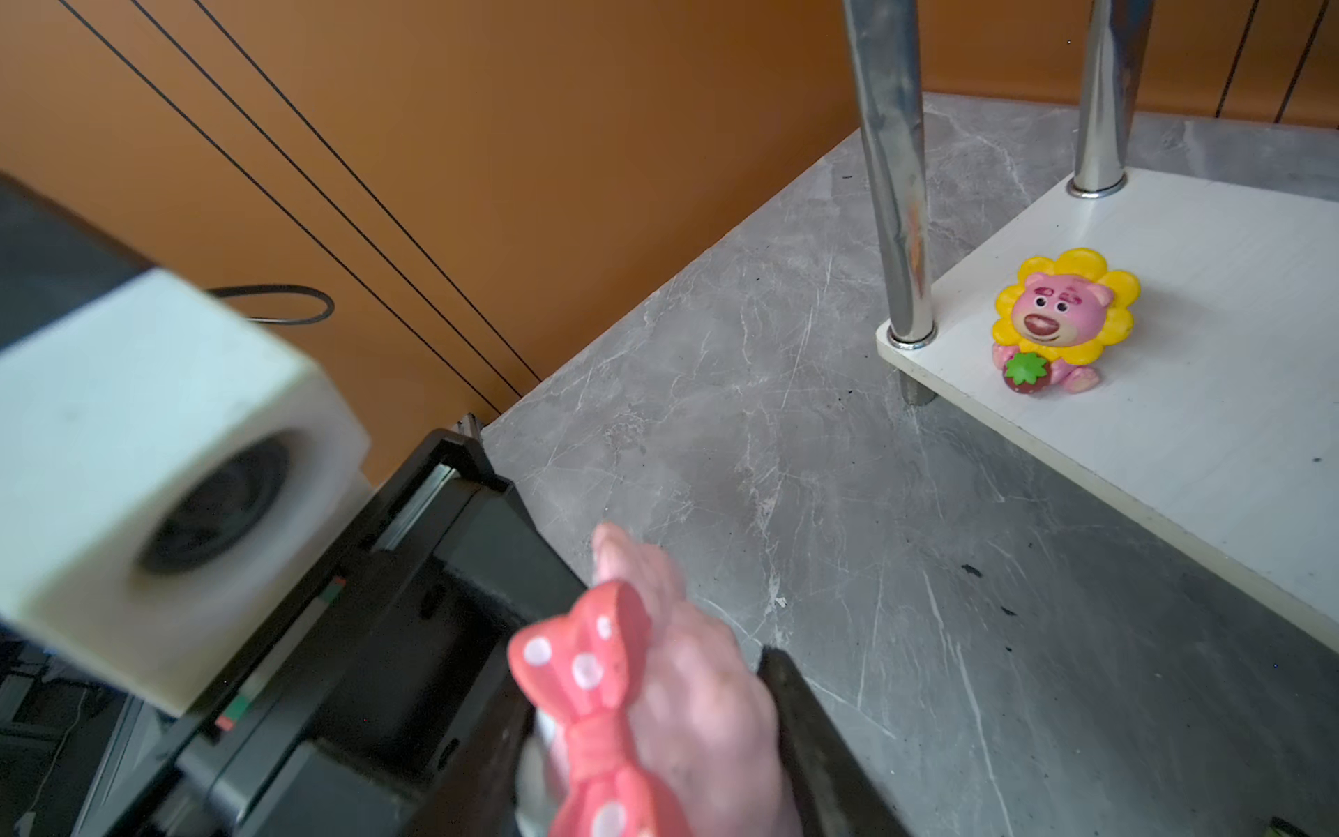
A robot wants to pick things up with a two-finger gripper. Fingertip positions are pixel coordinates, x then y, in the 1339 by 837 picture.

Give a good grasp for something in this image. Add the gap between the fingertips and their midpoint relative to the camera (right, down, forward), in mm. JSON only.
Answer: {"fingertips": [[977, 308], [1156, 338]], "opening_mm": 76, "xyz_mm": [214, -41, 249]}

